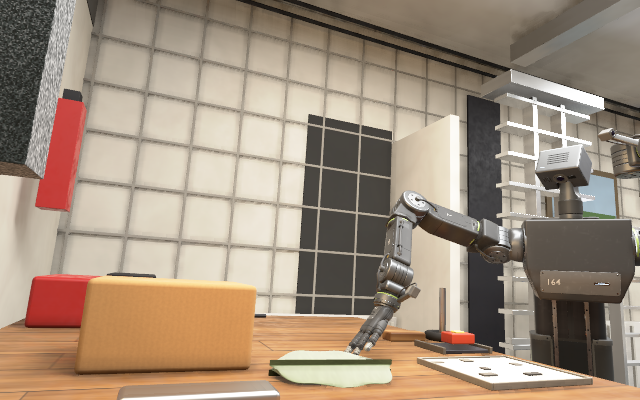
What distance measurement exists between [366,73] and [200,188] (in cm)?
158.0

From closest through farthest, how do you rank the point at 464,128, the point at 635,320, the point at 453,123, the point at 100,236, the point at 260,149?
the point at 100,236
the point at 453,123
the point at 260,149
the point at 464,128
the point at 635,320

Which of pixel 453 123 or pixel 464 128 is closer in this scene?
pixel 453 123

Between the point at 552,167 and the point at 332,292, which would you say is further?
the point at 332,292

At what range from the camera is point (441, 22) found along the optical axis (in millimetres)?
3158

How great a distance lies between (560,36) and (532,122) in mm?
888

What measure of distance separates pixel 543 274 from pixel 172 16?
2.643m

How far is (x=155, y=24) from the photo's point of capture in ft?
8.694

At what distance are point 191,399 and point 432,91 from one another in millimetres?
3399

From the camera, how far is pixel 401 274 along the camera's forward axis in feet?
3.282

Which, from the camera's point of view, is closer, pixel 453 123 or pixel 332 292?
pixel 453 123

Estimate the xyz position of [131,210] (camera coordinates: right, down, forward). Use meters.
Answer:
(-1.123, 0.063, 2.454)

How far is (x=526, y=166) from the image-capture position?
2.527m

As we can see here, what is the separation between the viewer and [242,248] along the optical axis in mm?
2672

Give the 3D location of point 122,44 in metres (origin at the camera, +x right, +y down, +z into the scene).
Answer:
(-1.233, -0.971, 2.572)

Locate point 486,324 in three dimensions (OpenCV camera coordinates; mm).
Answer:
(1328, 993, 3285)

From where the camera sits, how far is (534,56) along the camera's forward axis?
319.3 cm

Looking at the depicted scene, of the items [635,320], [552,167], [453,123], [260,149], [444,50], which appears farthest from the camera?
[635,320]

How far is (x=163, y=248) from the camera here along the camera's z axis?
2491 millimetres

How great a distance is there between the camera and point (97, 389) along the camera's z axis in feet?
2.030

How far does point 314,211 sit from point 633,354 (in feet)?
10.667

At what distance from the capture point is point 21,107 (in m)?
0.742

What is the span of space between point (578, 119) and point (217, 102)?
2396 millimetres
